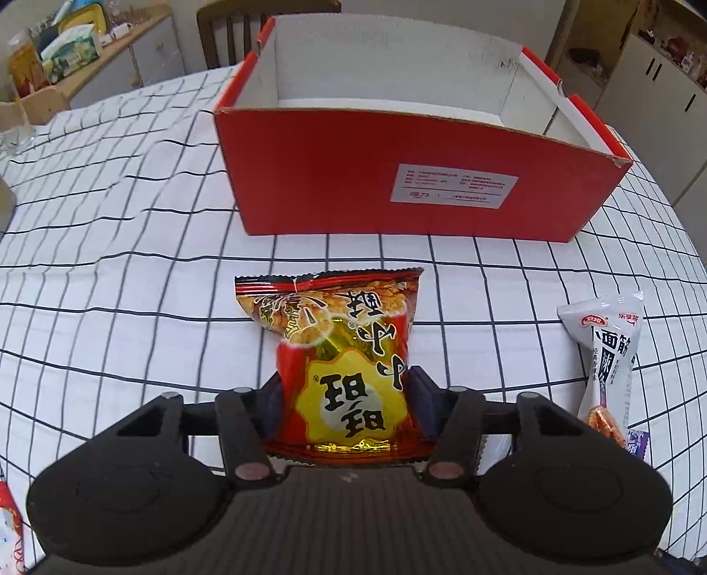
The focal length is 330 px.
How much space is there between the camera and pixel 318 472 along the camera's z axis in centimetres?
6.1

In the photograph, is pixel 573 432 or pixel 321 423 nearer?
pixel 573 432

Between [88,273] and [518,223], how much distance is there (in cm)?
34.9

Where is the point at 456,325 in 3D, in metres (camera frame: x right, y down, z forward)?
(0.070, 0.021, 0.209)

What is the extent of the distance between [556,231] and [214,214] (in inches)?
11.08

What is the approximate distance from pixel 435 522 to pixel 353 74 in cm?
37.8

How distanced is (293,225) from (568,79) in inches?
117.08

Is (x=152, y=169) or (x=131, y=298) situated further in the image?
(x=152, y=169)

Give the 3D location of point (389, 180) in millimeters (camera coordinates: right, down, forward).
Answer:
(24, -68, 187)

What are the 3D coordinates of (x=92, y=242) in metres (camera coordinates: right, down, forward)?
(-0.227, -0.046, 0.224)

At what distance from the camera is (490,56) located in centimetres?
27.2

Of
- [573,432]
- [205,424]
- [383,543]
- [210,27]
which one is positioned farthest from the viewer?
[210,27]

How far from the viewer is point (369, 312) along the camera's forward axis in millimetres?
147

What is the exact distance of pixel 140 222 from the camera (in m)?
0.233

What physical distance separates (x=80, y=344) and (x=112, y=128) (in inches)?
11.83

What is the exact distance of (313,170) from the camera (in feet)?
0.582

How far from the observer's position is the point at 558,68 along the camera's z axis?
6.199 feet

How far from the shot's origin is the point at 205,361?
188 mm

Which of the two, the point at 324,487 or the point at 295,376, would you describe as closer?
the point at 324,487

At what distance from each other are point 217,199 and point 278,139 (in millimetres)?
118

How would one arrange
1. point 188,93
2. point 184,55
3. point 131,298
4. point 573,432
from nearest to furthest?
point 573,432 → point 131,298 → point 188,93 → point 184,55

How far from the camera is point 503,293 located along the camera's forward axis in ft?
0.733

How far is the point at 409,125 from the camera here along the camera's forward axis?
149 millimetres
